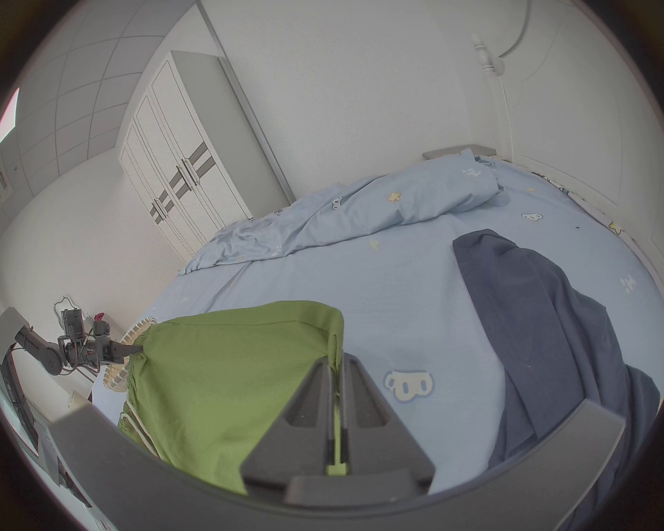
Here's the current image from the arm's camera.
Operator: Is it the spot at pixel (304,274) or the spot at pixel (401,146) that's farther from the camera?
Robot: spot at pixel (401,146)
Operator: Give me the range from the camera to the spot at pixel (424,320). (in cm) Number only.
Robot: 20.9
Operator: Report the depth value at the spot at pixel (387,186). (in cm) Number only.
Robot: 46.3
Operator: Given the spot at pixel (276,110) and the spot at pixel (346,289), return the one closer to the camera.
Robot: spot at pixel (346,289)
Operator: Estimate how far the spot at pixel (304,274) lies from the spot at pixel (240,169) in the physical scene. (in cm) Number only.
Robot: 117.3
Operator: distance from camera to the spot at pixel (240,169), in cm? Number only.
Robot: 111.7
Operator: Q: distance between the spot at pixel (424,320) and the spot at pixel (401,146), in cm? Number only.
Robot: 132.2
